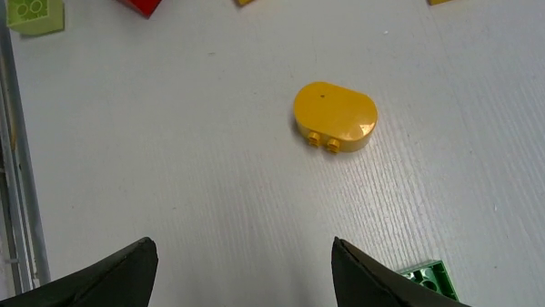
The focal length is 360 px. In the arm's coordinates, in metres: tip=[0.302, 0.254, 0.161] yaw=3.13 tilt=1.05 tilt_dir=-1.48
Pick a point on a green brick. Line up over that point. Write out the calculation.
Green brick: pixel (35, 11)
Going straight down, the gripper lands at: (280, 255)
Error right in the image: about -0.242 m
Error up in the image: about 0.236 m
Image right, in the arm's axes = (cos(yaw), sin(yaw)) = (cos(3.13), sin(3.13)) = (-1.000, 0.012)
Image up, in the arm's axes = (-sin(yaw), cos(yaw)) = (-0.012, -1.000)
Move = error right * image right + error up * image up = -0.242 * (-1.000, 0.012) + 0.236 * (-0.012, -1.000) = (0.239, -0.239) m
Goal = tip + move = (0.302, 0.254) + (0.239, -0.239) = (0.541, 0.015) m
Length of the move = sqrt(0.239^2 + (-0.239)^2) = 0.338 m
Lined up to begin with (within 0.02 m)? 0.338 >= 0.02, so no
